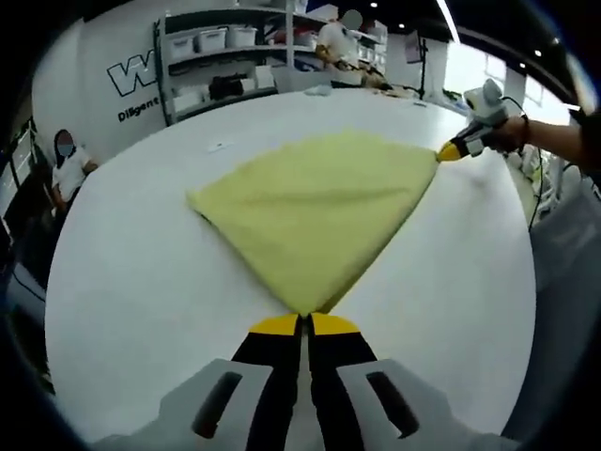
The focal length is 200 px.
- Report the point-to-point distance between the spot at (151, 272) and the spot at (421, 78). Give it in cm. Roughly is fine.
- About 246cm.
- what is the distance from camera to the spot at (217, 177) minus the distance to the spot at (182, 346)
Give it in cm. Roughly is fine.
- About 16cm.
- Give me the range from the camera to the spot at (355, 252). Give it in cm. Roughly is fine.
- About 16cm.
- So how far away from us is the spot at (421, 78) in this picture, in cm? Roughly is fine.
- About 141cm.
- what is distance between the spot at (355, 252) and the spot at (217, 177)
Give it in cm. Roughly is fine.
- About 22cm.
